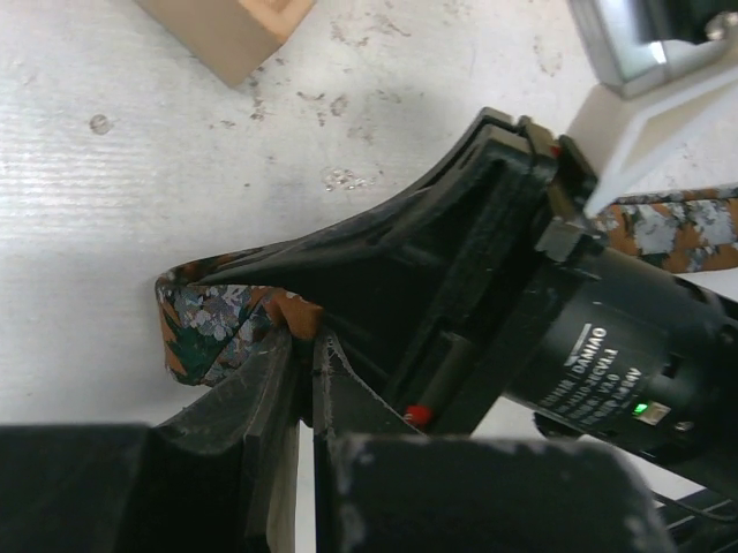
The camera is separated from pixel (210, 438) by 6.9 cm.
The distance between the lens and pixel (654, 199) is 35.5 cm.
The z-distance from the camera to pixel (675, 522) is 39.6 cm.
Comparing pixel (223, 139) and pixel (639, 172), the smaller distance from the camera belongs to pixel (639, 172).
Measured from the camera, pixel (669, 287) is 14.7 cm away.
